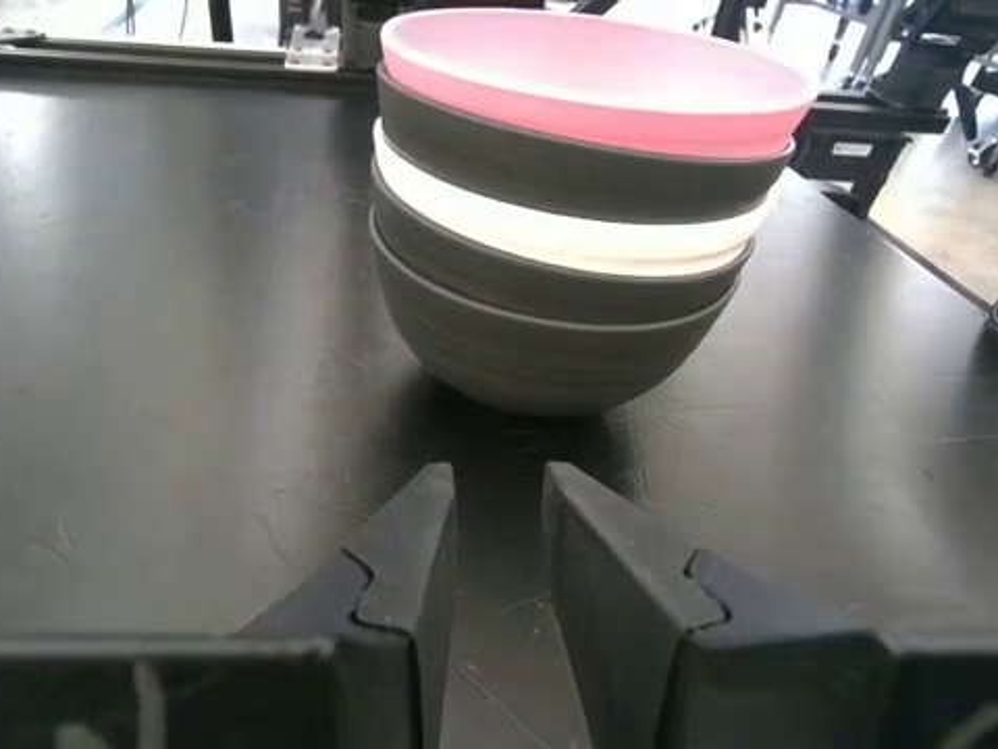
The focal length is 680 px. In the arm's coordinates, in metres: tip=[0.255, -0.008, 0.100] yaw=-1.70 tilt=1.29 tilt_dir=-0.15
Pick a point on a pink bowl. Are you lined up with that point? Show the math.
Pink bowl: pixel (603, 75)
Spot straight below the gripper: below the image
Error right in the image ≈ 0.056 m
Error up in the image ≈ 0.228 m
Image right, in the arm's axes = (cos(yaw), sin(yaw)) = (cos(-1.70), sin(-1.70)) = (-0.129, -0.992)
Image up, in the arm's axes = (-sin(yaw), cos(yaw)) = (0.992, -0.129)
Move = error right * image right + error up * image up = 0.056 * (-0.129, -0.992) + 0.228 * (0.992, -0.129) = (0.219, -0.085) m
New position = tip + move = (0.255, -0.008) + (0.219, -0.085) = (0.474, -0.093) m
Distance to move = sqrt(0.219^2 + (-0.085)^2) = 0.235 m
Lined up (within 0.02 m)? 0.235 >= 0.02, so no
